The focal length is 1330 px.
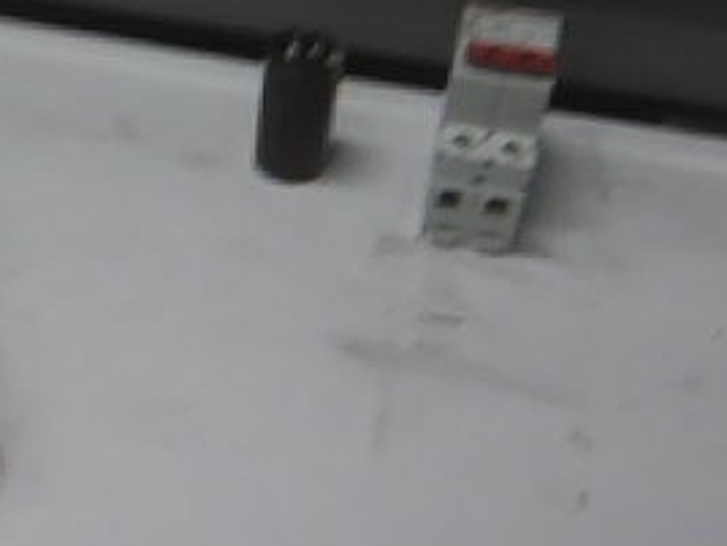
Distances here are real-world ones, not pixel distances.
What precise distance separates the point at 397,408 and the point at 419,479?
0.100 ft

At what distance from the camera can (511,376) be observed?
468 millimetres

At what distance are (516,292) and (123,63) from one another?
20.1cm

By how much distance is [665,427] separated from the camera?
46.0cm

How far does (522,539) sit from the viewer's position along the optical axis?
0.417m

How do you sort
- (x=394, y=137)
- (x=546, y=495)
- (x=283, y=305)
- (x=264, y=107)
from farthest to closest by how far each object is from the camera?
(x=394, y=137), (x=264, y=107), (x=283, y=305), (x=546, y=495)

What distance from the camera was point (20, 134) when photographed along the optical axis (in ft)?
1.753

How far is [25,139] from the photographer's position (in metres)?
0.532

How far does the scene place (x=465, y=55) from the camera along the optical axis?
48.0 centimetres

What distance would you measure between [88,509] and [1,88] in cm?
22.2

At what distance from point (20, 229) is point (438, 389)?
0.168 meters

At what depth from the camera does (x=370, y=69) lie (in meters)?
0.593

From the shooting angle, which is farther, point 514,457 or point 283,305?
point 283,305

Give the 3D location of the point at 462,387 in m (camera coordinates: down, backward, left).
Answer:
(0.039, -0.462, -0.034)

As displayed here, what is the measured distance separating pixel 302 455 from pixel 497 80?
151mm

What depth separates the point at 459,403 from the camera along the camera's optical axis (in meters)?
0.457

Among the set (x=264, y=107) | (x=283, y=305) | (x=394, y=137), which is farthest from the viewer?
(x=394, y=137)

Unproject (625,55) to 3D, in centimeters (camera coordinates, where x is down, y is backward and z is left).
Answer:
(-8.9, -57.4, -10.7)

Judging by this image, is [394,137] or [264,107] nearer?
[264,107]

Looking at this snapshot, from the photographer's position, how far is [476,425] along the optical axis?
0.450 m

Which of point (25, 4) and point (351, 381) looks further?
point (25, 4)

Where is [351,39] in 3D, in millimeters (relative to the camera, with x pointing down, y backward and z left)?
(-100, -584, 6)
